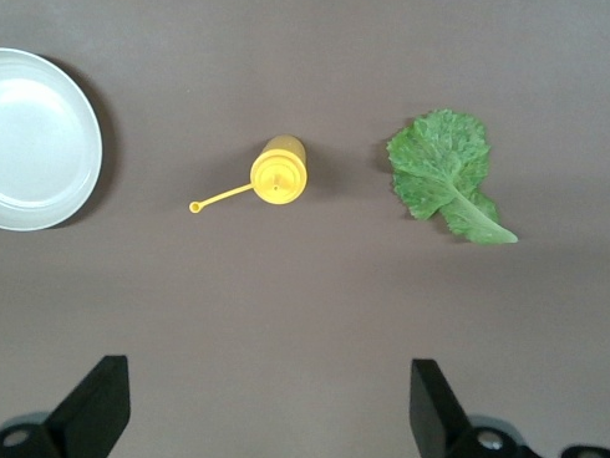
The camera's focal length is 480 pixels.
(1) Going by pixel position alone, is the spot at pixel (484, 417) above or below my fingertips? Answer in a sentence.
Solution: The spot at pixel (484, 417) appears below the fingertips in the picture.
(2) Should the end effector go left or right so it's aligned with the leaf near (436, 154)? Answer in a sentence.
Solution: From the hand's current position, the leaf near (436, 154) is to the right.
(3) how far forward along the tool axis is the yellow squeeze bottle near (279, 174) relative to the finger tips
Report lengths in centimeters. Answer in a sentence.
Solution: In the pointing direction, the distance still to close between the jaws and the yellow squeeze bottle near (279, 174) is 24.0 cm.
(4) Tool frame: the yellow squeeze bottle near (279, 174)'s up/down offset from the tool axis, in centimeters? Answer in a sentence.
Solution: The gripper's vertical error to the yellow squeeze bottle near (279, 174), expressed in its own frame, is 4.9 cm up.
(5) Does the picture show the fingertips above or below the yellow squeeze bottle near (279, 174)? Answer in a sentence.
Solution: In the picture, the fingertips are below the yellow squeeze bottle near (279, 174).
